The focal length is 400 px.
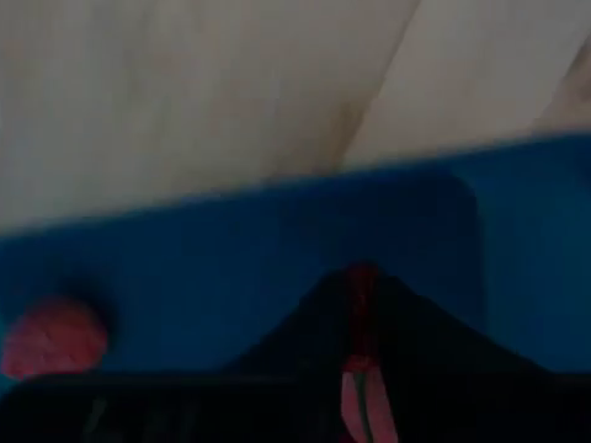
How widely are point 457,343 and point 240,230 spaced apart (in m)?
0.08

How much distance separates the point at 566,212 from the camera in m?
0.12

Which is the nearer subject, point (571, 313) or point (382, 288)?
point (382, 288)

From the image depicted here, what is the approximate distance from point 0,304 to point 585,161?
0.647 feet

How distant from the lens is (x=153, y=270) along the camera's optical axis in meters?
0.13

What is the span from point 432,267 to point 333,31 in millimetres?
77

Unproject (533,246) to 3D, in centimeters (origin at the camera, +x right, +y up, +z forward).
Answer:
(7.7, -0.8, 12.3)

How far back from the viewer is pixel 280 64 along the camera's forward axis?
11.8 centimetres

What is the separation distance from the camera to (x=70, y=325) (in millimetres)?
128

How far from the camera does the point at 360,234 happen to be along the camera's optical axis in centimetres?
12.4

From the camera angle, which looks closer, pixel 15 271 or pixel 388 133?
pixel 388 133

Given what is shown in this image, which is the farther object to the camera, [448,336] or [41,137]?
[41,137]

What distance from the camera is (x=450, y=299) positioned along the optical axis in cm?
12.9

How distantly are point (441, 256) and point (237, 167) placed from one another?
7.0 centimetres

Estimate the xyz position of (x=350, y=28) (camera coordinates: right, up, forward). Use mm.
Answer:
(16, 55, 114)

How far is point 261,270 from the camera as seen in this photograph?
130 mm

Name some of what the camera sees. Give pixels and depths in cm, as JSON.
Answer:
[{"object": "tupperware", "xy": [565, 234], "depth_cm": 12.0}]

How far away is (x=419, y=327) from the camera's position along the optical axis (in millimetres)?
72
